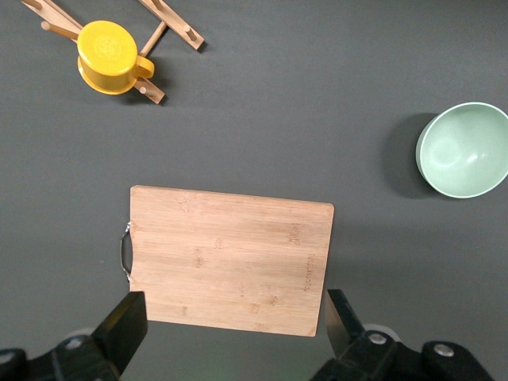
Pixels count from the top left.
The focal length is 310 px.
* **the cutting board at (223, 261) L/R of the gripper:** left
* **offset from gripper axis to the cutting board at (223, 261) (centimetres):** 4.6 left, 8.2 down
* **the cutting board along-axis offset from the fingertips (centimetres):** 34.6
